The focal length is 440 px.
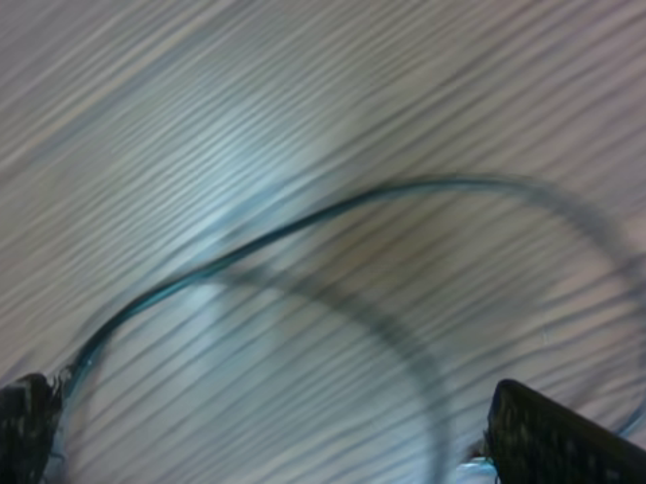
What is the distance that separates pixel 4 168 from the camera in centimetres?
21.2

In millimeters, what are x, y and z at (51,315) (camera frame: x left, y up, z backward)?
(146, -40, -221)

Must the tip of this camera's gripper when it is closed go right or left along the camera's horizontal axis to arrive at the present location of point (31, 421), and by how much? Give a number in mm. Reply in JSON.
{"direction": "left", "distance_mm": 48}

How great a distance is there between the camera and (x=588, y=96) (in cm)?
22.0

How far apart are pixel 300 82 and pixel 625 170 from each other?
0.162 m

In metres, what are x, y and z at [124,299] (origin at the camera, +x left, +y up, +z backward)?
(0.105, -0.030, -0.222)

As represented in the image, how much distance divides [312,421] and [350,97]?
16.8cm

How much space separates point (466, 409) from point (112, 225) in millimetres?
207

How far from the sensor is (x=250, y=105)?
21.4cm

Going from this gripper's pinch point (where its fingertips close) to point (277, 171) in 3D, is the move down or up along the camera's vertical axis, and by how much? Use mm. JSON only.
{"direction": "up", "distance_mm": 70}

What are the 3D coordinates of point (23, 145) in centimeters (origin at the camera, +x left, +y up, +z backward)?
(15.6, 5.0, -21.2)

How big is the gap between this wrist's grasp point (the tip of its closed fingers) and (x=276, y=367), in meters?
0.138

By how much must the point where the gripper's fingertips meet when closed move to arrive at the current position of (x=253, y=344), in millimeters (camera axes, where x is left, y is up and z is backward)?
(27, -19, -132)

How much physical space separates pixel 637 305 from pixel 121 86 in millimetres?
280

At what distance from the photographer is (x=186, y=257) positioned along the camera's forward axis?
0.724 ft

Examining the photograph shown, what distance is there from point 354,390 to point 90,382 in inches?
5.60

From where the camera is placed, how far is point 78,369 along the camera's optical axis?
225mm

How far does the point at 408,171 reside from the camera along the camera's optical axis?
0.723ft

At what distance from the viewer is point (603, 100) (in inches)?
8.68

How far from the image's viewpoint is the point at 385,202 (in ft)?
0.727

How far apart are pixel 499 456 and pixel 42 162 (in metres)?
0.234

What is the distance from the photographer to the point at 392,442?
0.234 metres
